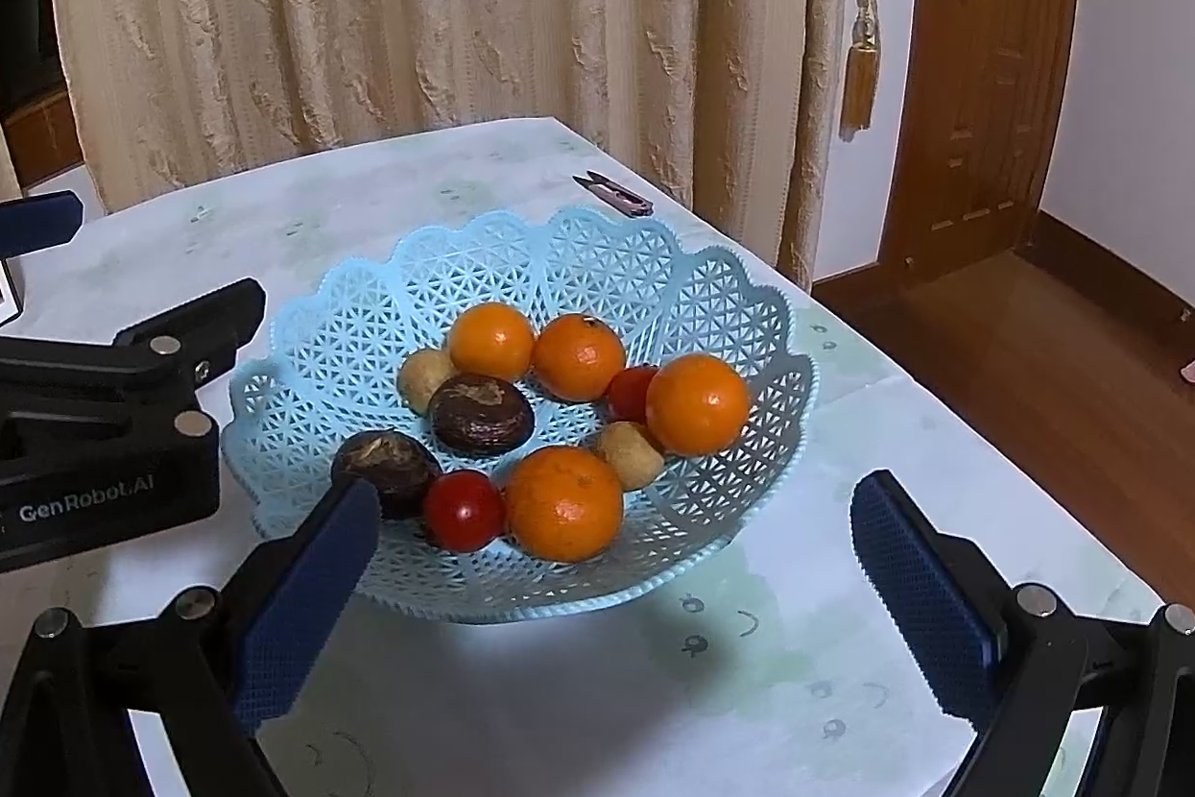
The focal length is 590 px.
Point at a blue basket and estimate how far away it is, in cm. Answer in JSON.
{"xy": [325, 383], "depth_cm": 23.2}
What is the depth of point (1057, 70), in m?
1.555
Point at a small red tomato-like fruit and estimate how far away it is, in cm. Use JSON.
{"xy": [464, 505], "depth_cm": 18.5}
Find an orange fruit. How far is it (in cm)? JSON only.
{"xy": [560, 492], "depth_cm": 17.8}
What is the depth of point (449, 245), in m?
0.288
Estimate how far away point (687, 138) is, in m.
0.916
